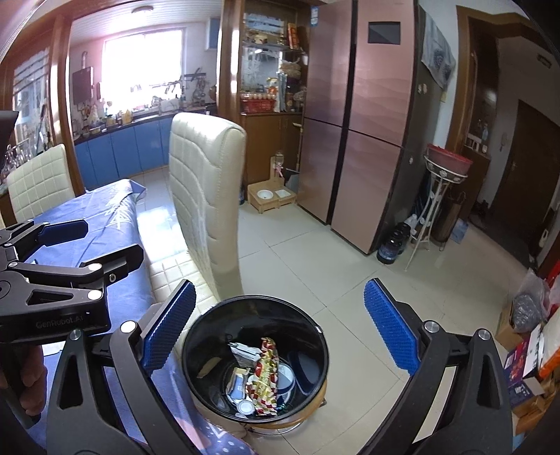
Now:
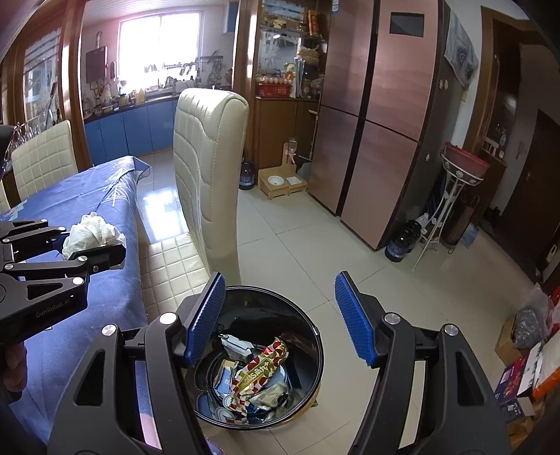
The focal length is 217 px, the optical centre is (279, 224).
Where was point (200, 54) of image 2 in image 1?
[184, 72]
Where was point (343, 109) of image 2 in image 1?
[326, 120]
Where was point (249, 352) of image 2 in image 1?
[258, 357]
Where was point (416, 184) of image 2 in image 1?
[402, 187]
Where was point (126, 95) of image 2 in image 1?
[113, 116]
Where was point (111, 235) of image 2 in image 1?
moved
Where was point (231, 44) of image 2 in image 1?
[214, 60]
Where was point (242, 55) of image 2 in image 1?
[225, 71]
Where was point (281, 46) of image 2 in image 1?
[263, 61]
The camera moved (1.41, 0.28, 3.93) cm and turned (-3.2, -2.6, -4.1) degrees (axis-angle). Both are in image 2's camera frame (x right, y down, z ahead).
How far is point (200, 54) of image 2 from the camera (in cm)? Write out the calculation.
Same point in image 1: (184, 72)
Lens distortion: too large to triangulate
Estimated depth ~ 241.9 cm
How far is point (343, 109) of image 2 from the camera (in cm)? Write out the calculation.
Same point in image 1: (326, 120)
Lens distortion: too large to triangulate
Estimated depth ~ 124.5 cm
